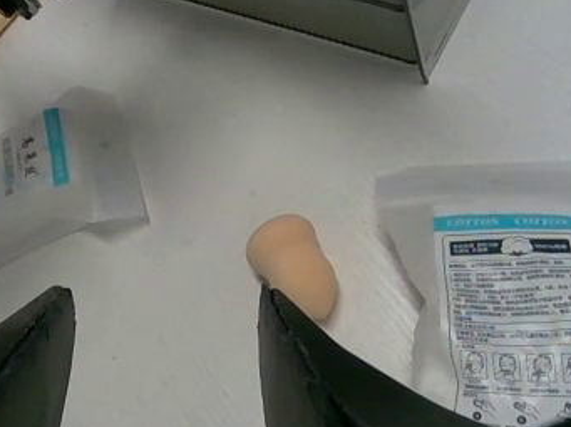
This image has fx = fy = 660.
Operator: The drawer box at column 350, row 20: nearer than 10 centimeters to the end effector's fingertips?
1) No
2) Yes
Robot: 1
